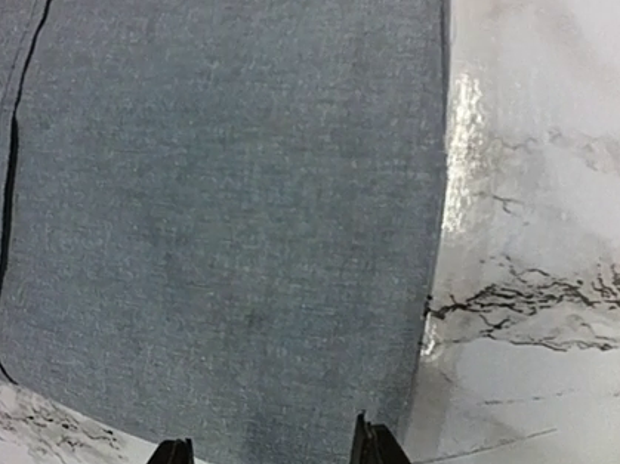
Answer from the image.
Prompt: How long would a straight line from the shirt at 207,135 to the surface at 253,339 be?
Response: 53 mm

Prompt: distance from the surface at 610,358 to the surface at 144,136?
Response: 139 mm

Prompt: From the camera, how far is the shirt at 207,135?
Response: 128 mm

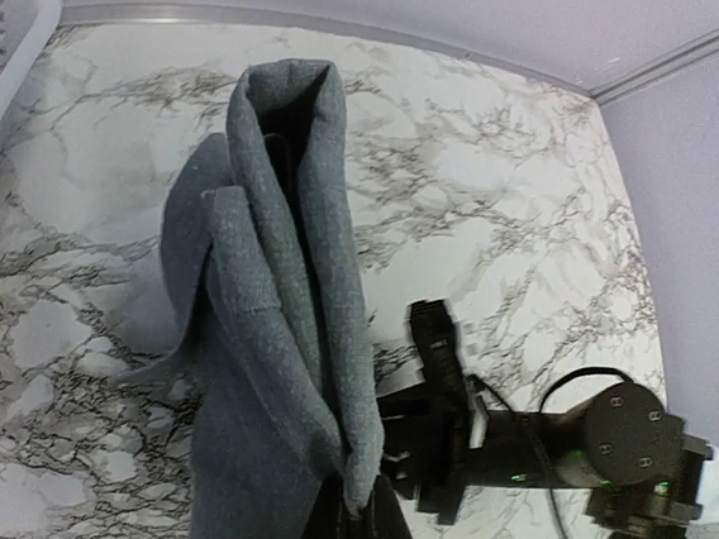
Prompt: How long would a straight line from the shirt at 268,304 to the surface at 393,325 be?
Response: 272 mm

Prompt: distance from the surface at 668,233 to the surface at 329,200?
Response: 810 mm

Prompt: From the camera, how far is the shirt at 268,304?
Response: 90 mm

